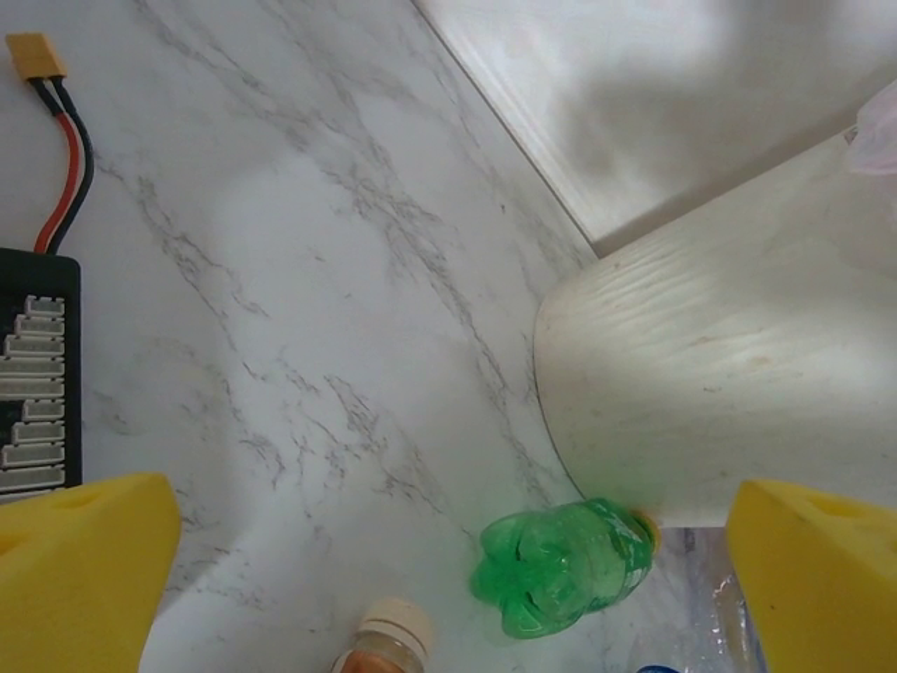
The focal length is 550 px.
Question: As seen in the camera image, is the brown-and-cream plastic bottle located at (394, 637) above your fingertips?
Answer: no

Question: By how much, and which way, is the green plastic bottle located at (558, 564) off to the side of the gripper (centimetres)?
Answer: right: 5.3 cm

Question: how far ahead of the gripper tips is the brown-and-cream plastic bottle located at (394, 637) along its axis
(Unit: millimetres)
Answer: 64 mm

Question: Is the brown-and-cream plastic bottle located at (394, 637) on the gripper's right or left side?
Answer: left

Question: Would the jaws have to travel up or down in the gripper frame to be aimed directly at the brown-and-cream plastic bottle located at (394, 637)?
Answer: down

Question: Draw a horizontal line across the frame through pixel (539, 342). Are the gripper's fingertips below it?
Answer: yes

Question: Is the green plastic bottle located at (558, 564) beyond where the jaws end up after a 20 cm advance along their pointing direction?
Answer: no

